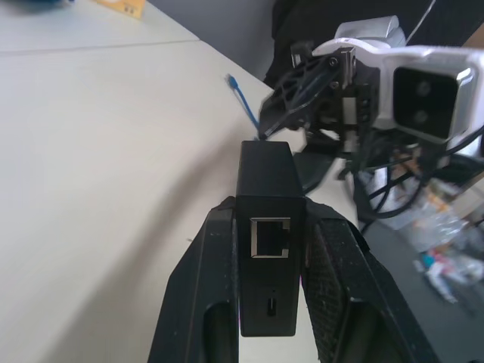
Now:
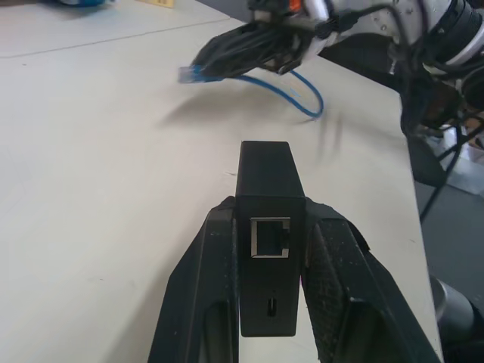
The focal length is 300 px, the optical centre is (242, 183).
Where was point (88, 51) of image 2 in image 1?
[36, 60]
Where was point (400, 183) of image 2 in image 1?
hidden
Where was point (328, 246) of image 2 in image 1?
on the gripper
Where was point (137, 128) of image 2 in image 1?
[87, 170]
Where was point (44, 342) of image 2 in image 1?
out of view
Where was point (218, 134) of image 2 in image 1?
[178, 183]
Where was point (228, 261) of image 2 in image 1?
on the gripper
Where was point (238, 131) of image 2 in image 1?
[199, 179]
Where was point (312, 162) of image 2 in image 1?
hidden
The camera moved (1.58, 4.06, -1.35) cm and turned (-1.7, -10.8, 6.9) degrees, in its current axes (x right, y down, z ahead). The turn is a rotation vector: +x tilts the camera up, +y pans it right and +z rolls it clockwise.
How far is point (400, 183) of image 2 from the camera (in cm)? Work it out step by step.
Match in image 1: hidden, so can't triangulate
Estimated depth ≈ 31.0 cm
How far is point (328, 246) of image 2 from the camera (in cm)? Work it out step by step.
Match in image 1: it moves with the camera, so can't triangulate
Estimated depth ≈ 6.7 cm
